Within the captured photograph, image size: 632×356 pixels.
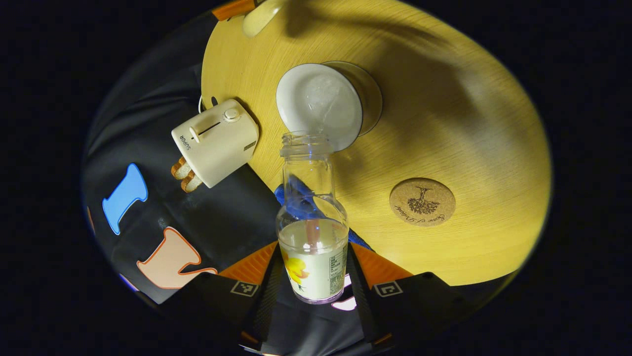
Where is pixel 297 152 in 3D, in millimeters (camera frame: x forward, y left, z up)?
(95, 11, 20)

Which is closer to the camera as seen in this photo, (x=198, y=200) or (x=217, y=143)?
(x=217, y=143)

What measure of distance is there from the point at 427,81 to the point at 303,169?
131 millimetres

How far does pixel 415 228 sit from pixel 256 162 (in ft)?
1.371

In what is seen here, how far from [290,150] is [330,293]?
5.40 inches

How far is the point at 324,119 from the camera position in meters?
0.133

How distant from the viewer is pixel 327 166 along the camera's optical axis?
0.102 m

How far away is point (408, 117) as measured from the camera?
0.116 m

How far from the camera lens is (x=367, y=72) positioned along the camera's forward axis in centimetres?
10.2

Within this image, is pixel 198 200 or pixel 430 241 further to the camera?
pixel 198 200

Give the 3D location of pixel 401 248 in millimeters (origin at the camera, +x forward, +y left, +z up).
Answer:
(268, -180, -163)

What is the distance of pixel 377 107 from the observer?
120 mm

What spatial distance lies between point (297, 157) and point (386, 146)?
0.107 m

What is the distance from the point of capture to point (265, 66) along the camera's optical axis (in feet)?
0.536

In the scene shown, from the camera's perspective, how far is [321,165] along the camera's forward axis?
9.9 centimetres

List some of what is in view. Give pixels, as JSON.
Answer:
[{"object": "teacup", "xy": [326, 106]}, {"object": "water bottle", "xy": [312, 233]}]

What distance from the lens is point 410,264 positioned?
28.6 cm

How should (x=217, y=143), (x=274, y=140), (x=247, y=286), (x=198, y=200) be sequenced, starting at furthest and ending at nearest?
(x=198, y=200) → (x=274, y=140) → (x=217, y=143) → (x=247, y=286)
